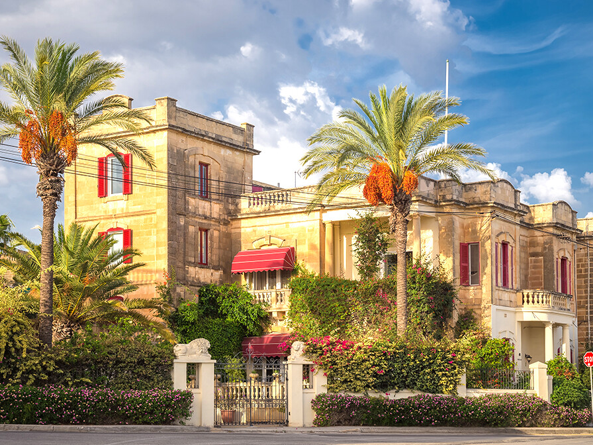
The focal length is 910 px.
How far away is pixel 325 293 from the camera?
125 feet

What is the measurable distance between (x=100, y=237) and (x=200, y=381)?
27.3 feet

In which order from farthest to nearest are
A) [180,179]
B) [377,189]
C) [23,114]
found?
[180,179], [377,189], [23,114]

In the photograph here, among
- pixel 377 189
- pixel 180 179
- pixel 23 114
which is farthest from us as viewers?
pixel 180 179

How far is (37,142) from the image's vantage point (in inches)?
1091

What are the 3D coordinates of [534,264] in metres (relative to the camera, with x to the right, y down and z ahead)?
(11.49, 2.03, 43.59)

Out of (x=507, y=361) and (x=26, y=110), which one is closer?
(x=26, y=110)

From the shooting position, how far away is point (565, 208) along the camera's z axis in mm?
45084

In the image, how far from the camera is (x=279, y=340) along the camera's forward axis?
3883 centimetres

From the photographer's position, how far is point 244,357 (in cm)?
3951

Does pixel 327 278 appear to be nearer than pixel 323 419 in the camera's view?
No

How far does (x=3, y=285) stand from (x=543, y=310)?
76.7 ft

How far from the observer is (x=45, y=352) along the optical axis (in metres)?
26.4

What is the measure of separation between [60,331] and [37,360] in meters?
5.31

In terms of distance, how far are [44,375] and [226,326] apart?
13.8 meters

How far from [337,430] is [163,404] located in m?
5.56

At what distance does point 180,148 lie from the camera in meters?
40.5

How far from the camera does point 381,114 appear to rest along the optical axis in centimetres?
3407

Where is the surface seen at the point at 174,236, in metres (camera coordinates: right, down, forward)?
(-5.36, 0.60, 39.91)

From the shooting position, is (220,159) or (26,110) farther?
(220,159)

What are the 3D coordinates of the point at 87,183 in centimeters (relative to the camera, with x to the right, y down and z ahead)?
(-980, -185, 4274)

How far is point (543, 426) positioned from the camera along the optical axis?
33905 mm

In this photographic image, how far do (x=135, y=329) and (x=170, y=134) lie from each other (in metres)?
11.3
